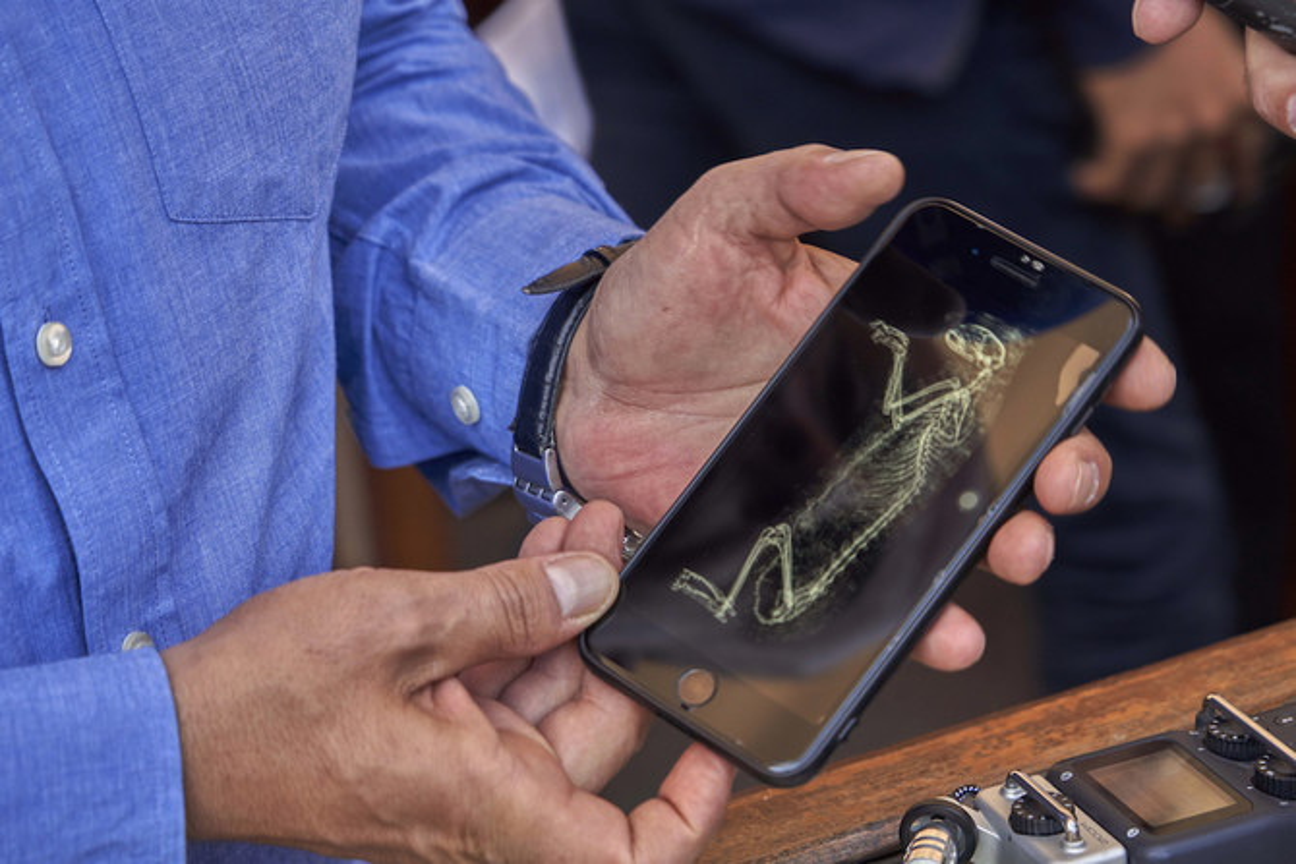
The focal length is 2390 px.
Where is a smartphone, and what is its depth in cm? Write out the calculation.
Pixel: (859, 489)
Endpoints: (674, 721), (1045, 252)
Apparent size = √((1045 − 674)² + (721 − 252)²) = 598 px
Real size ≈ 14.1 cm
Depth = focal length × real size / apparent size = 2390 × 14.1 / 598 = 56.4 cm
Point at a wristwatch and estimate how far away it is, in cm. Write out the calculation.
Pixel: (548, 381)
Endpoints: (529, 517), (581, 256)
Apparent size = √((581 − 529)² + (517 − 256)²) = 266 px
Real size ≈ 7.0 cm
Depth = focal length × real size / apparent size = 2390 × 7.0 / 266 = 62.9 cm
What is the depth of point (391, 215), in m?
0.660
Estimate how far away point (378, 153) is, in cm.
67.5
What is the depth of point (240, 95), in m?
0.563
